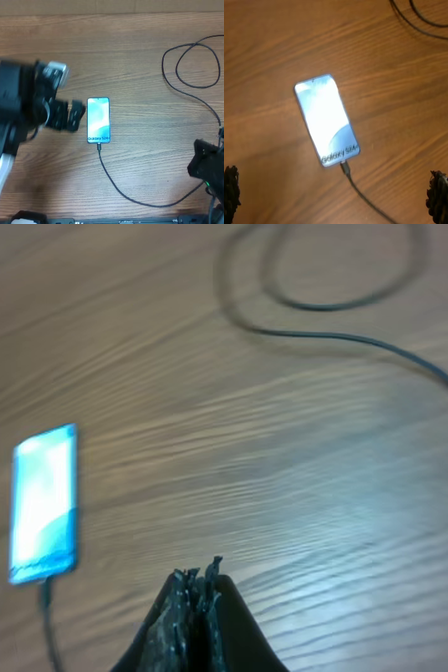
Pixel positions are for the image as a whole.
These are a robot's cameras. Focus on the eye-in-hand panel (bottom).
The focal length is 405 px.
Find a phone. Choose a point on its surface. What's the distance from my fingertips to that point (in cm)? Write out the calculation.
Where the fingertips would meet: pixel (208, 594), depth ≈ 9.5 cm
Phone: pixel (45, 505), depth ≈ 41.7 cm
Forward = object depth - fingertip depth = 41.7 - 9.5 = 32.2 cm
Right of the fingertips ≈ -16.9 cm
Down from the fingertips ≈ 2.6 cm
Distance = sqrt(forward^2 + right^2 + down^2) = sqrt(32.2^2 + (-16.9)^2 + 2.6^2) = 36.5 cm
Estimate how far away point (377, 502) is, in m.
0.316
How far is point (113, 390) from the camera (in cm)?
45.1
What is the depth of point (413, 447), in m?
0.321
